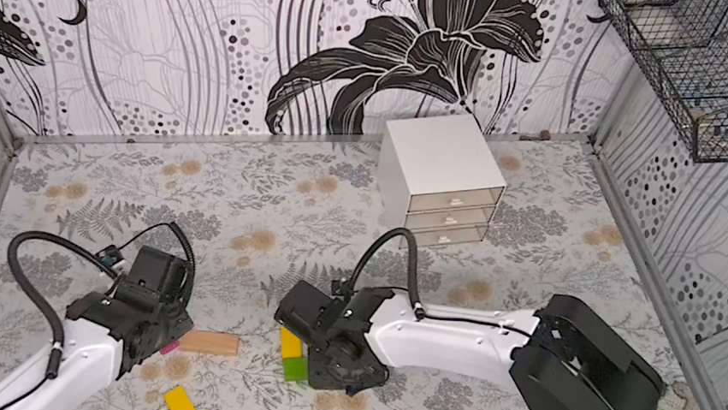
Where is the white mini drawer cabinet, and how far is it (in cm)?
(442, 185), 98.0 cm
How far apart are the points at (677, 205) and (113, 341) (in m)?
0.96
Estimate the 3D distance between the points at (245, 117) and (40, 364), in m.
0.78
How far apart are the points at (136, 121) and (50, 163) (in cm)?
18.5
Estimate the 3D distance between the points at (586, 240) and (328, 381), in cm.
56.1
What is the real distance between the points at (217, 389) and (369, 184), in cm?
47.2
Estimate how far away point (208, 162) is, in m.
1.20
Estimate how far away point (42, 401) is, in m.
0.50
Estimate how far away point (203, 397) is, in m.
0.91
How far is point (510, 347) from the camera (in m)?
0.52
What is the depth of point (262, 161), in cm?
120.9
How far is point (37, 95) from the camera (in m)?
1.19
